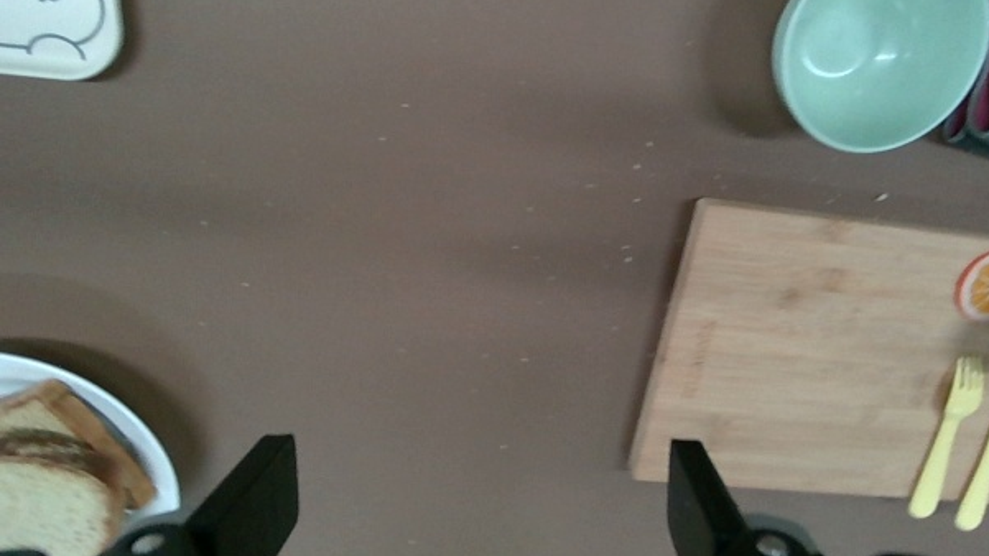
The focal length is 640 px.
Side offset from my fingertips to the green bowl near <882, 35>? Roughly is fine. Reply in plain English.
=> Roughly 0.23 m right.
Relative to the hand, does the cutting board near <813, 334> fall on the left or right? Reply in plain English.
=> right
Check the wrist cam and decide if the hand goes up or down to aim at the green bowl near <882, 35>. Reply in plain English.
=> Head up to aim at the green bowl near <882, 35>.
